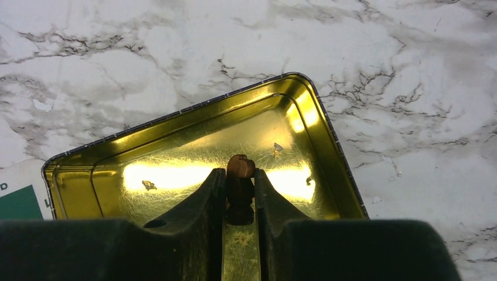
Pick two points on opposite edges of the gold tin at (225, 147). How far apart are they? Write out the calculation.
Physical size ≈ 16.0 cm
Endpoints: (65, 152), (339, 145)
Apparent size = √((339 - 65)² + (152 - 145)²) = 274 px
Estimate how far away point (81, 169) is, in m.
0.17
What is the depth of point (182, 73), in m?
0.21
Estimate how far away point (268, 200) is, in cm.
9.4
